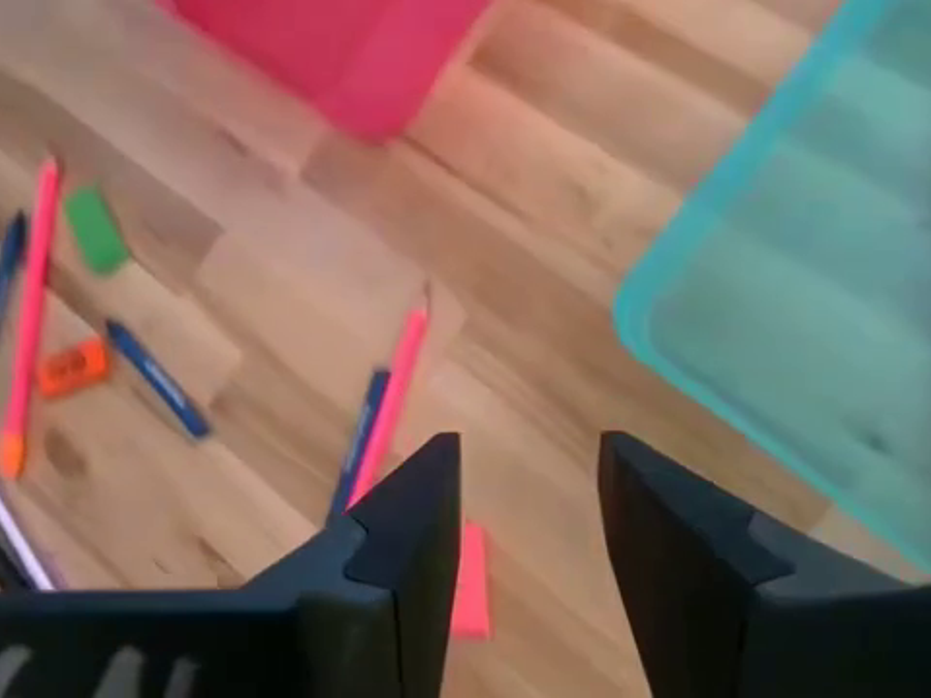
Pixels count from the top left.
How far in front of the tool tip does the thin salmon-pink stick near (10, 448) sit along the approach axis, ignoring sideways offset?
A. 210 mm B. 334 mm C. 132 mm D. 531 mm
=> A
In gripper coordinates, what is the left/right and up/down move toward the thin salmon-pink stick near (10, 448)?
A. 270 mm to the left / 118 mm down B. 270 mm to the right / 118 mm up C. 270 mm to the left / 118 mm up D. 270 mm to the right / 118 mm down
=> A
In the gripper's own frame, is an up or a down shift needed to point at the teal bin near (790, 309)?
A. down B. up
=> A
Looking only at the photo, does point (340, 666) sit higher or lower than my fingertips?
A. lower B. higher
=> A
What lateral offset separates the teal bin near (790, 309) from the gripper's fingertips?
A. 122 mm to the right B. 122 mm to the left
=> A
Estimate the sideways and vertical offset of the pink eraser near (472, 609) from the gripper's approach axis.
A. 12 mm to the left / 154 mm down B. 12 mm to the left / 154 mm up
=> A
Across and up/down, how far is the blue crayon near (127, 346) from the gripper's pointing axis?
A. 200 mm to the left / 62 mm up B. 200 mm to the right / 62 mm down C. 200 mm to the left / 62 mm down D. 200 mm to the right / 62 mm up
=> C
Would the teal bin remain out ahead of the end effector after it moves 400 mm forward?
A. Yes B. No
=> B
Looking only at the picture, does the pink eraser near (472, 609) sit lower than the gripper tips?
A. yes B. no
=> A
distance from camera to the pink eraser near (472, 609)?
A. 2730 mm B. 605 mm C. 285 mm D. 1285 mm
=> C
